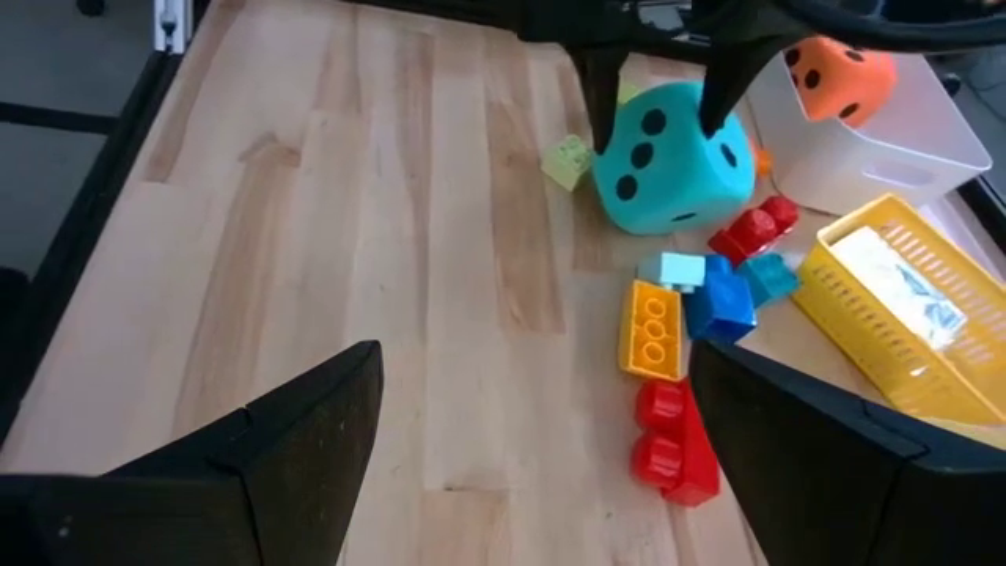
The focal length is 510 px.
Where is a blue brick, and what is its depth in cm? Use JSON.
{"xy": [774, 282], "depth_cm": 35.9}
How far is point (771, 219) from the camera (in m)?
0.368
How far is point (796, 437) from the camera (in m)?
0.081
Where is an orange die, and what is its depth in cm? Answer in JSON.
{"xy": [843, 76], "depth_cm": 43.8}
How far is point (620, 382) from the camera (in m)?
0.312
